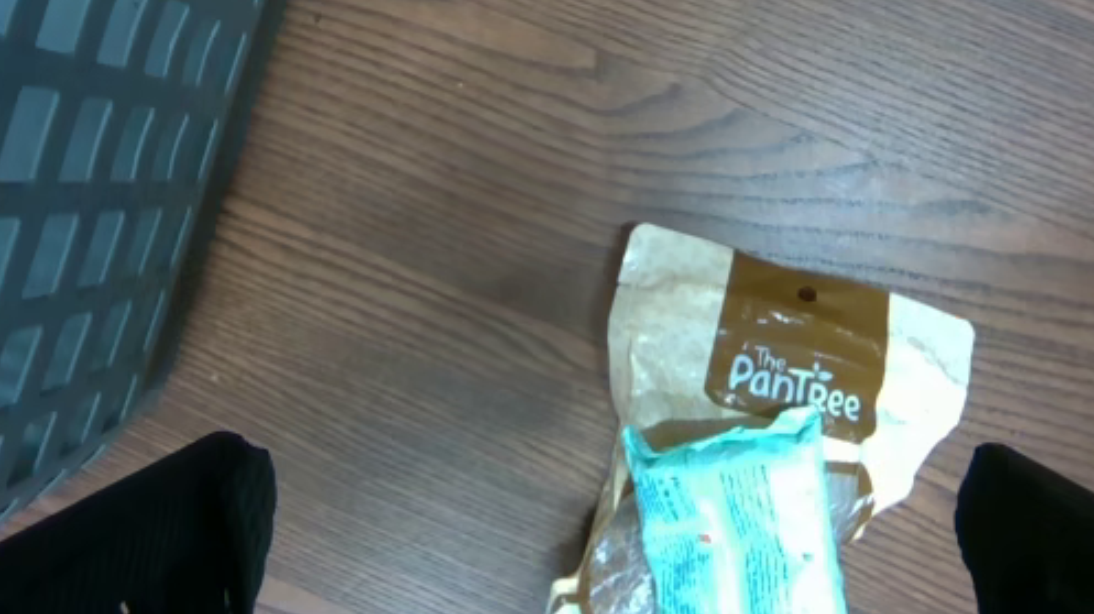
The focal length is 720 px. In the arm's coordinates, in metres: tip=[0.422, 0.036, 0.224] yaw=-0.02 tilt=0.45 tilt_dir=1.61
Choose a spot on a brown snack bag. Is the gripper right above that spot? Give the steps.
Brown snack bag: at (747, 340)
Spot straight below the gripper: (616, 305)
Offset right in the picture: about 0.052 m
Offset up in the picture: about -0.012 m
Picture right, in the arm's axes = (cos(yaw), sin(yaw)) = (cos(-0.02), sin(-0.02)) = (1.000, -0.020)
Picture up, in the arm's axes = (-sin(yaw), cos(yaw)) = (0.020, 1.000)
Move = offset right * picture right + offset up * picture up = 0.052 * (1.000, -0.020) + (-0.012) * (0.020, 1.000) = (0.052, -0.013) m
Target = tip + move = (0.422, 0.036) + (0.052, -0.013) = (0.474, 0.023) m
Distance to move = sqrt(0.052^2 + (-0.013)^2) = 0.054 m
Lined up (within 0.02 m)? 0.054 >= 0.02, so no
